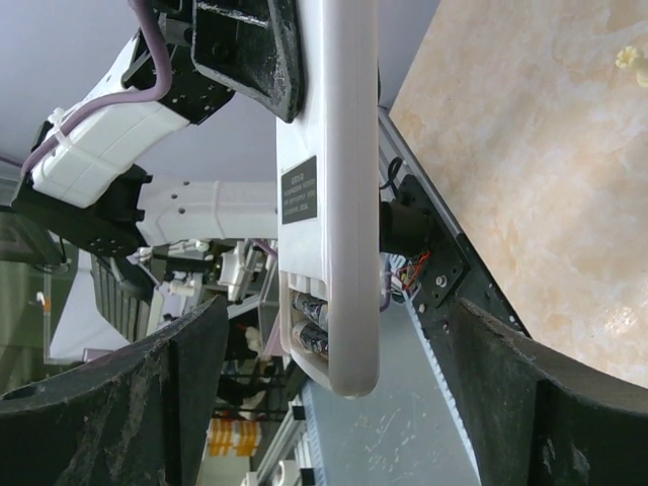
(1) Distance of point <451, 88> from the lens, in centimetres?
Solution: About 55.7 centimetres.
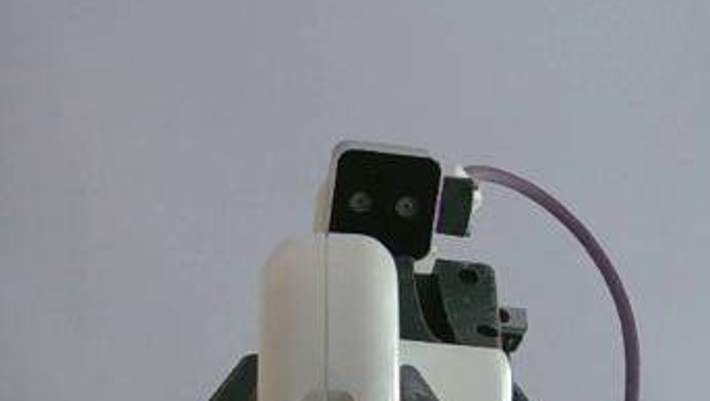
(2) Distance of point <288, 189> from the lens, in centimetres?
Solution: About 89.7 centimetres.
